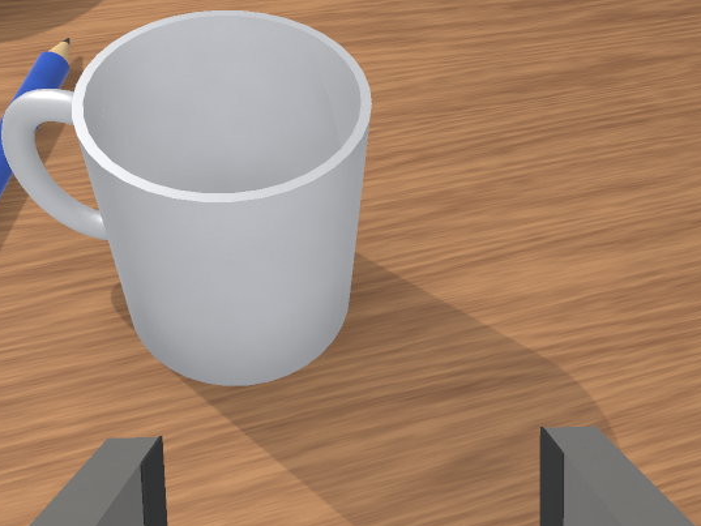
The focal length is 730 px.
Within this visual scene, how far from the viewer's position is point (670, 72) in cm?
38.4

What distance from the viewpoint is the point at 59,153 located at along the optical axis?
0.318 metres

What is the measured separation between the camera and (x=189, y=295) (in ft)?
0.698

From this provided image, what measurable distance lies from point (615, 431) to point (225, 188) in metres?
0.170

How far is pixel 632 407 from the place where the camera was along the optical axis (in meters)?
0.259

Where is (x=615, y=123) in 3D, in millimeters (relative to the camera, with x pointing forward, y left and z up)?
(355, -128, 68)

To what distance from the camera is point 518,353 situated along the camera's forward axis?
0.270 m

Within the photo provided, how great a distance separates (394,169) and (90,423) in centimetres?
16.5

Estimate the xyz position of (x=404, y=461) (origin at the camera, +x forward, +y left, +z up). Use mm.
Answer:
(241, -18, -65)

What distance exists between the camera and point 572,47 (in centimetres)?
39.2

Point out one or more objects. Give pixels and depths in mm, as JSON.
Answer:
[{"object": "mug", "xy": [216, 133], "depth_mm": 267}]

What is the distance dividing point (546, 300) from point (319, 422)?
103 mm

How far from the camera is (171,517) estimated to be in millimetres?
224

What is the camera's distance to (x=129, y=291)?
0.768 ft
